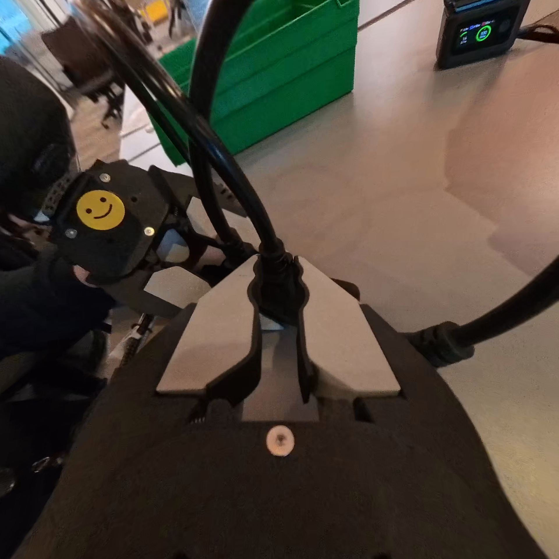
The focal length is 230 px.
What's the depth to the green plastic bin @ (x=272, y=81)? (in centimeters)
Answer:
Roughly 29.7 cm from the viewpoint.
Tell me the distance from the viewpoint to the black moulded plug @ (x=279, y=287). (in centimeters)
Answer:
14.7 cm, roughly.
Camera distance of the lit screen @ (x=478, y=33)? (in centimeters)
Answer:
It's roughly 26.9 cm from the lens.
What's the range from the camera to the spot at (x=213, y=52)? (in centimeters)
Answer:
Maybe 6.9 cm.
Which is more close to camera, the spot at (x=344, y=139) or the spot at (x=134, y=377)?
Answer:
the spot at (x=134, y=377)
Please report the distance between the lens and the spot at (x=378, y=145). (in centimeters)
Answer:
26.8 cm from the camera.
